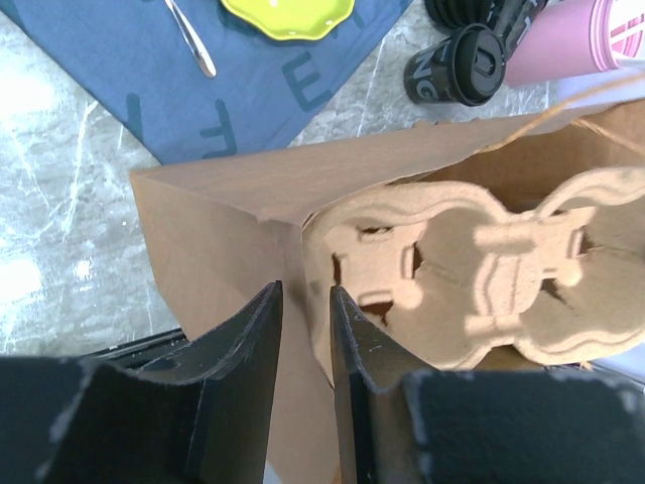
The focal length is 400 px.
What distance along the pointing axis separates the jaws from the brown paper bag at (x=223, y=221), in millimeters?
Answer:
46 millimeters
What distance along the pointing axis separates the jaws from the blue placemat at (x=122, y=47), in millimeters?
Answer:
261 millimeters
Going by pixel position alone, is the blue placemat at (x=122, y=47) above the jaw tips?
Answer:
Yes
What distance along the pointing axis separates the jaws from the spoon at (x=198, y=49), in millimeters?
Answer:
294 millimeters
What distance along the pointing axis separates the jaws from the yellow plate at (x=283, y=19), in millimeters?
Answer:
355 millimeters
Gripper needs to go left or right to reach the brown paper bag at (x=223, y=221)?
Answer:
Left
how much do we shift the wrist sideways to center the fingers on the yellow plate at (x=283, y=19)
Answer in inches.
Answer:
Left by 1.5 inches
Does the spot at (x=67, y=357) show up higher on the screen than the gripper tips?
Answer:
No
